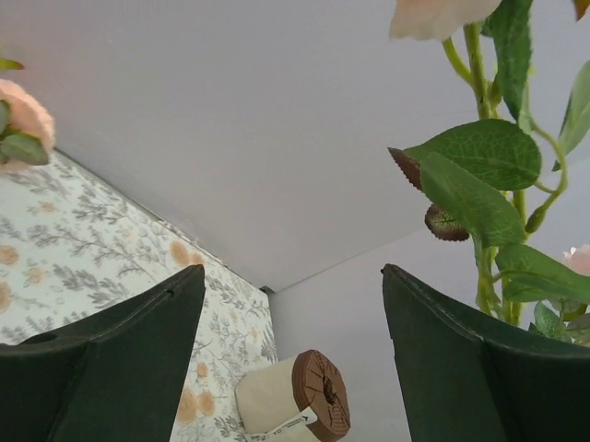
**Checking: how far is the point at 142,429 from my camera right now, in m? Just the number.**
0.090

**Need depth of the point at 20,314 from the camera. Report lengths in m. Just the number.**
0.285

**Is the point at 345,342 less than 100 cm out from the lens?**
yep

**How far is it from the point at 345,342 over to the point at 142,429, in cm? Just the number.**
59.4

